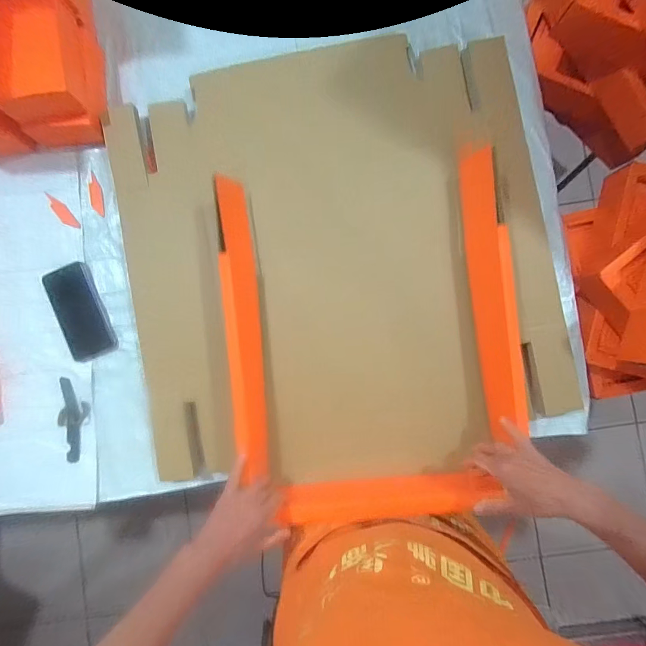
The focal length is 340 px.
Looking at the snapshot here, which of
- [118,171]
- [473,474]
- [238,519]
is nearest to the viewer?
[238,519]

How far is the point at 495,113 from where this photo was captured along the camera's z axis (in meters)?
0.565

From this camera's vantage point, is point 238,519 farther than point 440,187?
No

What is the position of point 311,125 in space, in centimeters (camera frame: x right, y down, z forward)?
(-2.0, -36.1, 61.9)

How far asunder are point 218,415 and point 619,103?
922 millimetres

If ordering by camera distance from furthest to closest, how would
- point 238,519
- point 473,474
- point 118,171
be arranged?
1. point 118,171
2. point 473,474
3. point 238,519

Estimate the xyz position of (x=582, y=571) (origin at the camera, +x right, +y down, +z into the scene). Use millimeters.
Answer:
(849, 812, 1108)

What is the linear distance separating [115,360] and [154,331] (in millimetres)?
97

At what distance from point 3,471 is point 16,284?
329 mm

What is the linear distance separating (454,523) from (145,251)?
66.5cm

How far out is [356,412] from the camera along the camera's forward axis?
58.1 centimetres

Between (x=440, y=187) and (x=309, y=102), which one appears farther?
(x=309, y=102)

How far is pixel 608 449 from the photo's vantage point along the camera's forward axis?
4.116 ft

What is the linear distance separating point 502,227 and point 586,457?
1.309m

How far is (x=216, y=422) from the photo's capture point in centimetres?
55.2

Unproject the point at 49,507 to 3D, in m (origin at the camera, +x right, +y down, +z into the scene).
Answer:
(-0.472, 0.317, 0.584)

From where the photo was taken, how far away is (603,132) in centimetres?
72.4

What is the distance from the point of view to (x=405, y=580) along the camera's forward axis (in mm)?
279

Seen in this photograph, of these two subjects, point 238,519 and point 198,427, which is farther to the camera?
point 198,427

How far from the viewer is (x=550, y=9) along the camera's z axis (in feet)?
2.167

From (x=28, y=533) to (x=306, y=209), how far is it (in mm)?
1523

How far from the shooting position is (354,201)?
59.0 cm

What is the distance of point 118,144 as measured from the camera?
57.8 centimetres
